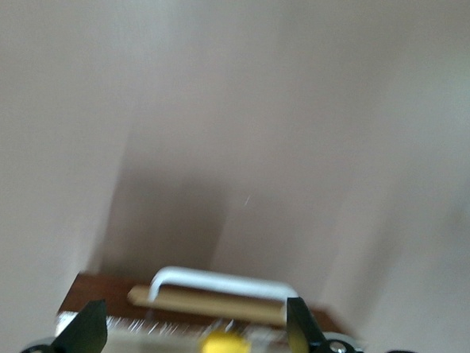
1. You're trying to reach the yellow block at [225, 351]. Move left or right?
right
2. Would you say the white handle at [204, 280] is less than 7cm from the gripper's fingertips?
No
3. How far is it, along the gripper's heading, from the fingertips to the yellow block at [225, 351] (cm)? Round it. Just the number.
13
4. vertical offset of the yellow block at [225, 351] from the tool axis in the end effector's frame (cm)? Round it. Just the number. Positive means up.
-12
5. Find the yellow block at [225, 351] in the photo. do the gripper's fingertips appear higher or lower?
Higher
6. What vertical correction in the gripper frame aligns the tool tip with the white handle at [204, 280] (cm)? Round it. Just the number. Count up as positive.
-5
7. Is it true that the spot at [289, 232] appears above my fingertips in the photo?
Yes
